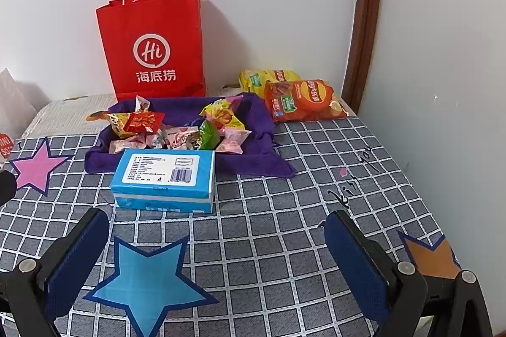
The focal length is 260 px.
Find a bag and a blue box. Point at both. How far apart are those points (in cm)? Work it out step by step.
Bag: at (152, 36), depth: about 52.5 cm
Blue box: at (175, 180), depth: about 37.4 cm
Offset in the image plane: about 29.7 cm
Depth offset = 52.5 - 37.4 = 15.1 cm
Distance = sqrt(offset in the image plane^2 + depth offset^2) = sqrt(29.7^2 + 15.1^2) = 33.3 cm
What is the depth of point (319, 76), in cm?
76.7
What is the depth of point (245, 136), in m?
0.511
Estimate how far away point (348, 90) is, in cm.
77.4
